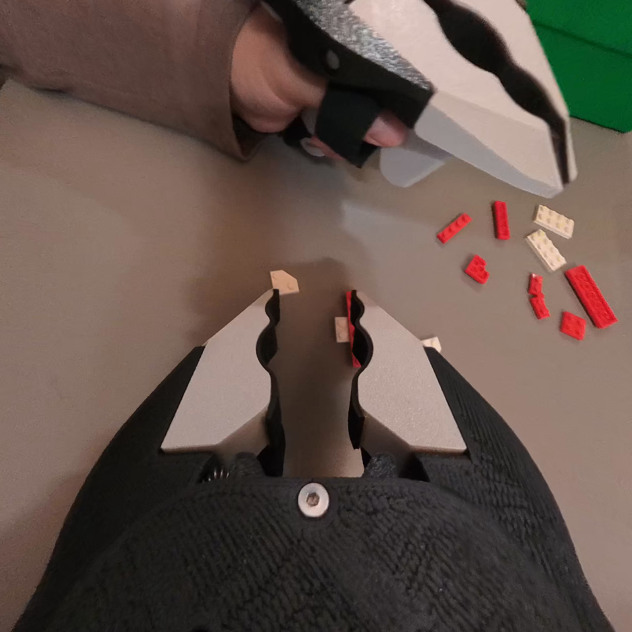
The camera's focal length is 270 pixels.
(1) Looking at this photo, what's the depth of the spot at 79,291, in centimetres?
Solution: The camera is 15.4 cm from the spot at 79,291.
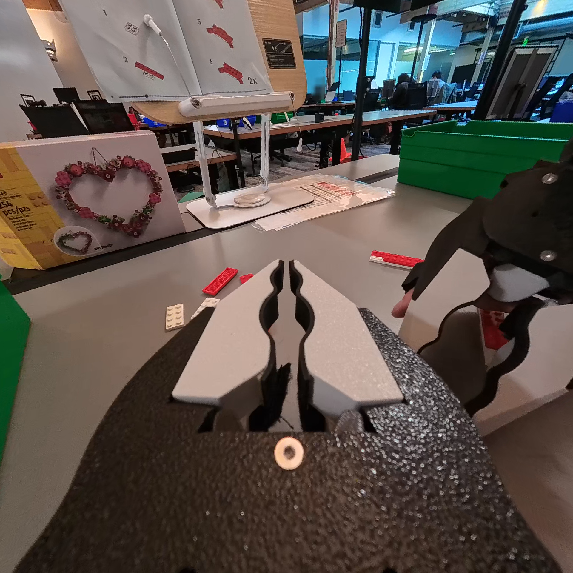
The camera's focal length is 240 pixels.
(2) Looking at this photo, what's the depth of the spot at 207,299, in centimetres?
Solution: The camera is 25.5 cm from the spot at 207,299.
